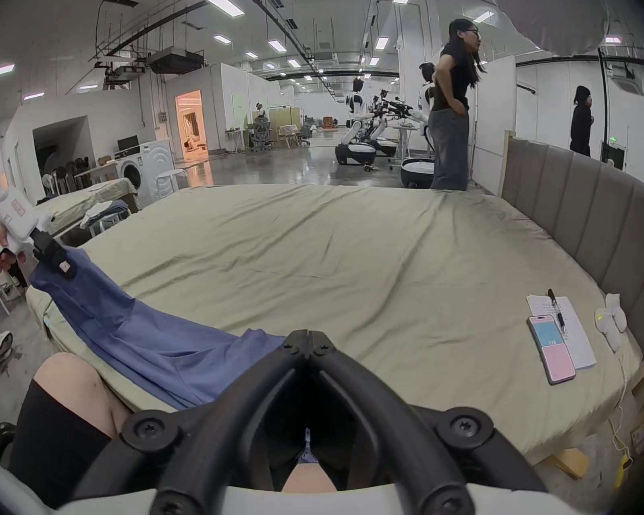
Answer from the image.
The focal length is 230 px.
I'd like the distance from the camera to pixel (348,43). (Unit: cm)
Pixel (348,43) has a depth from the camera of 595.7 centimeters.
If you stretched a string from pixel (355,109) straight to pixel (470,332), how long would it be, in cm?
The distance of pixel (355,109) from pixel (470,332) is about 397.4 centimeters.
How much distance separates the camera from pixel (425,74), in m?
The camera sees pixel (425,74) at a depth of 1.882 meters.
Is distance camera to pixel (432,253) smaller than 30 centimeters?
Nope
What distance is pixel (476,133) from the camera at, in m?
Pixel (476,133) lies at roughly 2.483 meters from the camera.
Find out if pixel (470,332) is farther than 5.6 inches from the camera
Yep
